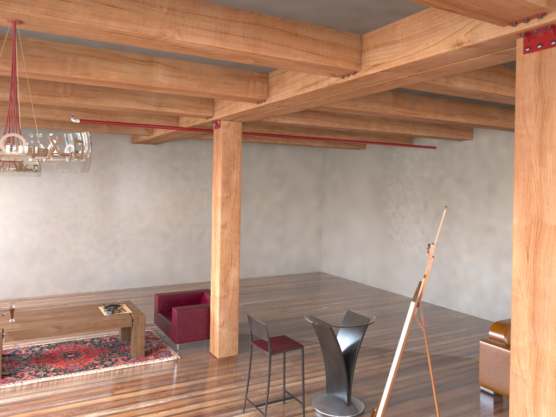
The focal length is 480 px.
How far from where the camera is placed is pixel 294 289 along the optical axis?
10.4m

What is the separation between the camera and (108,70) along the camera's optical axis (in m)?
4.11

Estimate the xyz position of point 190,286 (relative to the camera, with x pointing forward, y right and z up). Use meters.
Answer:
(10.54, -1.91, -2.20)

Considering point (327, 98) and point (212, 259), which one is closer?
point (327, 98)

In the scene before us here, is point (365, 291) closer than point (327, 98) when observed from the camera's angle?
No

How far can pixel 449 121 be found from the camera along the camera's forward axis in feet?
20.4

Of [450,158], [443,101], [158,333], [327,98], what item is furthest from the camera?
[450,158]

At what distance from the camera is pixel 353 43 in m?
3.55

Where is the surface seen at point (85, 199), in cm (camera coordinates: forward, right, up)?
(979, -392, -27)

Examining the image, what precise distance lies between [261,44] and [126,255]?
26.4 ft

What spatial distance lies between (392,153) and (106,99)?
6.60 meters

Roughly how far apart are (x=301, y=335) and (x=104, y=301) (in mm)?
4096

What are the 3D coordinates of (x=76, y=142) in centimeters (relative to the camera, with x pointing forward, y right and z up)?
(251, -105, 23)

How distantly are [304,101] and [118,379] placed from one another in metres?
3.78

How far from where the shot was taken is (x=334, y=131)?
8882 millimetres

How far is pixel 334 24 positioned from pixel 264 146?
8.48 meters

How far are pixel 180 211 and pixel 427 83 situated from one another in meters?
7.72

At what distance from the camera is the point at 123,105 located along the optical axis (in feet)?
18.4

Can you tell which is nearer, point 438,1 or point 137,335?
point 438,1

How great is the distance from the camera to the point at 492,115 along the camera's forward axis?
6578 millimetres

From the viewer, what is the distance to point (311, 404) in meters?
4.94

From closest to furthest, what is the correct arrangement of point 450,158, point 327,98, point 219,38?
point 219,38 → point 327,98 → point 450,158

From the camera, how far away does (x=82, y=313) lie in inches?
245
